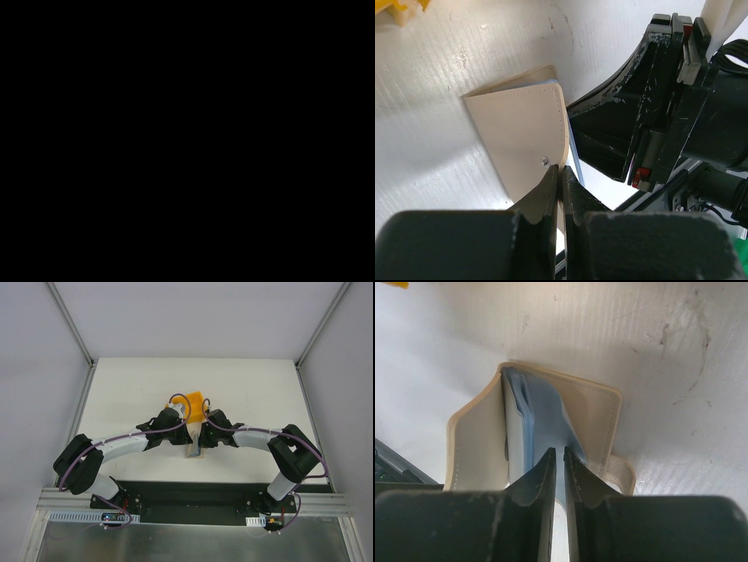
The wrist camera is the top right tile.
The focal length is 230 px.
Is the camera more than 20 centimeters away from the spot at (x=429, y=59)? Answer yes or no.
No.
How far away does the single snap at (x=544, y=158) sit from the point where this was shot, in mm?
The single snap at (x=544, y=158) sits about 147 millimeters away.
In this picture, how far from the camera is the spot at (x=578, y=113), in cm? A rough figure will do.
About 16 centimeters from the camera.
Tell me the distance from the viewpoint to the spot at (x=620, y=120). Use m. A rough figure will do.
0.15 meters.
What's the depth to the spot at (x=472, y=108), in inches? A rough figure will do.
About 6 inches from the camera.
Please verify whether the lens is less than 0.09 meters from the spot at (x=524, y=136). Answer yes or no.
No.
